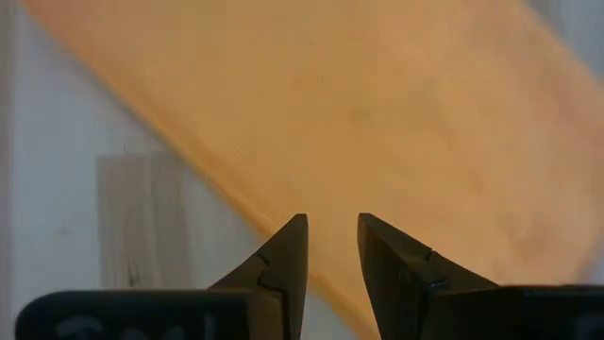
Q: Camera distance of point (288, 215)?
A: ~15.2 centimetres
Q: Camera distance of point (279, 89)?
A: ~15.8 centimetres
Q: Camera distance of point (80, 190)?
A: ~14.1 centimetres
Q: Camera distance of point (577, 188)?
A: ~18.3 centimetres
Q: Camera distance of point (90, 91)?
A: ~14.6 centimetres
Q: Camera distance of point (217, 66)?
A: ~15.5 centimetres
